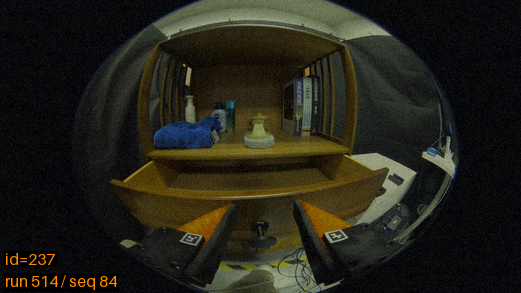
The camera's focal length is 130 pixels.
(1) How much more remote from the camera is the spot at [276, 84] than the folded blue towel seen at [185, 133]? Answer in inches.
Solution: 11 inches.
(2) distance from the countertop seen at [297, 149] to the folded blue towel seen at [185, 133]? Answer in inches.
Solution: 11 inches.
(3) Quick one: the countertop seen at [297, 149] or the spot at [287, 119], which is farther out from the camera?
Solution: The spot at [287, 119].
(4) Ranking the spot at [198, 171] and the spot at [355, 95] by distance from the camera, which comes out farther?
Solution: The spot at [198, 171].
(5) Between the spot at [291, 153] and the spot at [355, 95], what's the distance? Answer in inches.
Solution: 10 inches.
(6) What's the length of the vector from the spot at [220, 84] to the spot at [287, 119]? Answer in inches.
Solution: 14 inches.
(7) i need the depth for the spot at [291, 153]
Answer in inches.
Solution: 12 inches.
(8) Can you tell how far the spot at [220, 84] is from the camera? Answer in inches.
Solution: 21 inches.
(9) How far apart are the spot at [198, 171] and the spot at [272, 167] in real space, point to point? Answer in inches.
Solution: 10 inches.
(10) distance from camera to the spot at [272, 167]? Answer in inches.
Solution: 18 inches.
